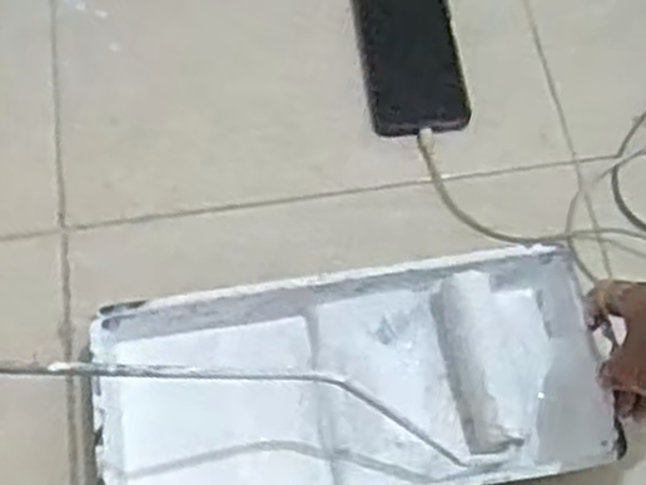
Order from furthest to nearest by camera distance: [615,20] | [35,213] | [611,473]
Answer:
1. [615,20]
2. [35,213]
3. [611,473]

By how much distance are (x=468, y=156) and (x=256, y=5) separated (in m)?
0.23

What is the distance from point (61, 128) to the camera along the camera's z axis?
759 mm

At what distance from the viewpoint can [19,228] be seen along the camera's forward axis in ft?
2.35

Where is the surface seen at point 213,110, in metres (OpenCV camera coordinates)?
(-0.089, -0.107, 0.778)

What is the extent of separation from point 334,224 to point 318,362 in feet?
0.43

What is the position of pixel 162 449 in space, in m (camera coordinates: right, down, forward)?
(-0.106, 0.136, 0.628)

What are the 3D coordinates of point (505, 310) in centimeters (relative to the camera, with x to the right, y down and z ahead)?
(12.7, 4.7, 65.3)

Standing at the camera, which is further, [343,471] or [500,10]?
[500,10]

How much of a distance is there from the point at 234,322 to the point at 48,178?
208mm

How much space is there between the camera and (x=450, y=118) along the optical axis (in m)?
0.77

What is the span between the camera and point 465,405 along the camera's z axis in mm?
617

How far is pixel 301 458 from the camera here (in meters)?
0.63

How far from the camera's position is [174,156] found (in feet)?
2.50

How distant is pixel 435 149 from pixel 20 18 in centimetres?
36.6

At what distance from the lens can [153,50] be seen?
794 mm

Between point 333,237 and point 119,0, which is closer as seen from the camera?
point 333,237

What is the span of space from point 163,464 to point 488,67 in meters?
0.41

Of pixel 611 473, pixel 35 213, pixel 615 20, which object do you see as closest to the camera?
pixel 611 473

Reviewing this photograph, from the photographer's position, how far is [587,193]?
741mm

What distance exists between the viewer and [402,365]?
0.64 m

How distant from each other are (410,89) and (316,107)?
7.9cm

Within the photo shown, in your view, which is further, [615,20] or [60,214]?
[615,20]
